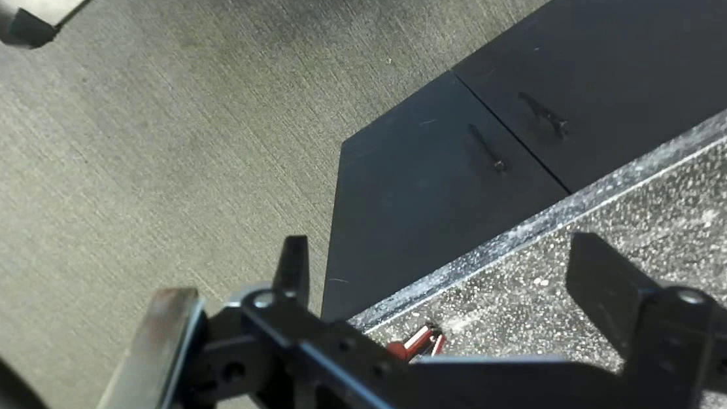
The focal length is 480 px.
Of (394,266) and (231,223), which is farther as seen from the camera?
(231,223)

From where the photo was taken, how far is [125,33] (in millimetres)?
1201

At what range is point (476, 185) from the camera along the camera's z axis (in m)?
0.575

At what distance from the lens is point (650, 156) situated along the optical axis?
42.1 cm

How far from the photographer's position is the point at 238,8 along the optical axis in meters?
1.176

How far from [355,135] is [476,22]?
1.305 feet

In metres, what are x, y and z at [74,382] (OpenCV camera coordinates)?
(-1.035, 0.638, 1.710)

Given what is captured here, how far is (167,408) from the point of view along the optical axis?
0.082 m

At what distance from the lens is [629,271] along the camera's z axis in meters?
0.135

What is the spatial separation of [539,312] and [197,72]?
3.540 ft

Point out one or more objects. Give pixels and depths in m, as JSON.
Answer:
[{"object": "speckled countertop", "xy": [525, 294], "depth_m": 0.454}, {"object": "dark red staple remover", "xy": [420, 341], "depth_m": 0.468}]

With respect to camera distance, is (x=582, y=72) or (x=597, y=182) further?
(x=582, y=72)

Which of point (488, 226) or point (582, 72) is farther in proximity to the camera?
point (582, 72)

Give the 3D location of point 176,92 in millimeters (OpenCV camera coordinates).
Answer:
(-495, -296, 1262)

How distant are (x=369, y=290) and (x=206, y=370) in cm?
44.0

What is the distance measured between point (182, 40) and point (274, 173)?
1.343 feet

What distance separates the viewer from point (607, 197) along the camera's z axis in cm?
41.8

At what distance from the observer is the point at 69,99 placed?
4.173ft
